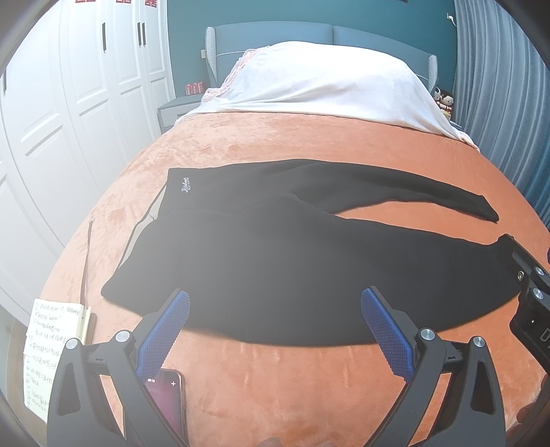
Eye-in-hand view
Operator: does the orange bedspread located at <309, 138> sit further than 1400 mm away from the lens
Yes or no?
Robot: No
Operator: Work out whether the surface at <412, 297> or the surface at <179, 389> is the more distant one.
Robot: surface at <412, 297>
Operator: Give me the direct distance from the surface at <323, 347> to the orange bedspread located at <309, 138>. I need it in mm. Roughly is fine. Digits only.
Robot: 606
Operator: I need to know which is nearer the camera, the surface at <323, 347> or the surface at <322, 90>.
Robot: surface at <323, 347>
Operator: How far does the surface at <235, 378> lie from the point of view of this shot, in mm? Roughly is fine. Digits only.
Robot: 177
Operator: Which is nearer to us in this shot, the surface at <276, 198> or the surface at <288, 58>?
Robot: surface at <276, 198>
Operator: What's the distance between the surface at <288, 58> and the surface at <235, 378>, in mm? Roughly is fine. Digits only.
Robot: 1269
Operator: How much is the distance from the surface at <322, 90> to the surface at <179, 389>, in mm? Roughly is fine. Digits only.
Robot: 1096
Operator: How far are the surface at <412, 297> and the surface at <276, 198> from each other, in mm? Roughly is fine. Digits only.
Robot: 255
